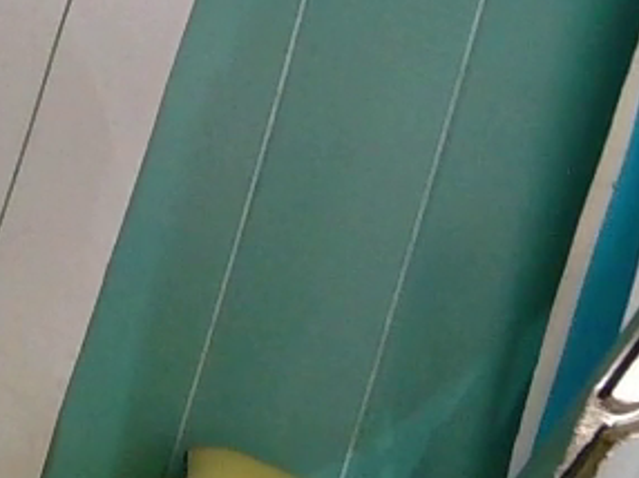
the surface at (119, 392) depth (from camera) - 8.8 cm
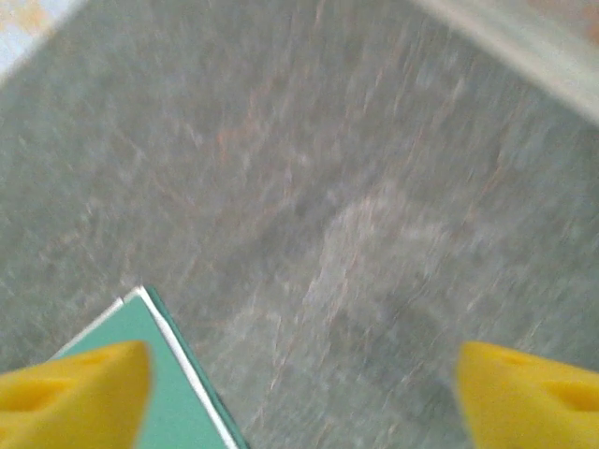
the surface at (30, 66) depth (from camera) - 40.6 cm
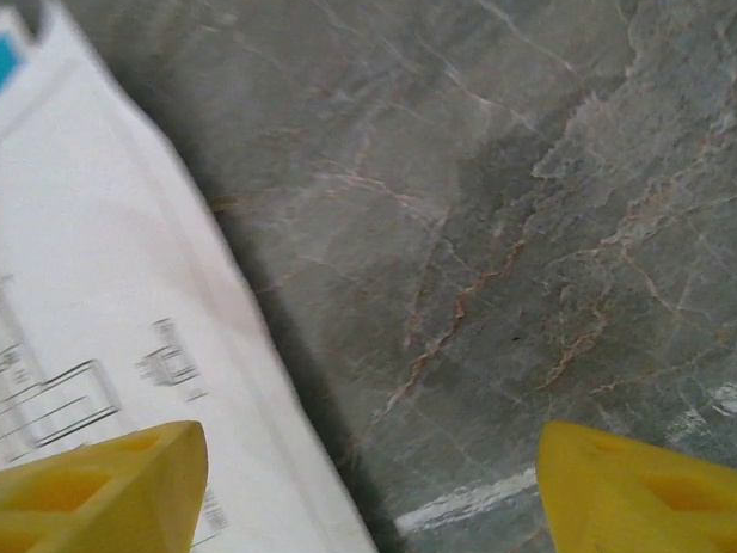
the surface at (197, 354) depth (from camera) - 13.4 cm
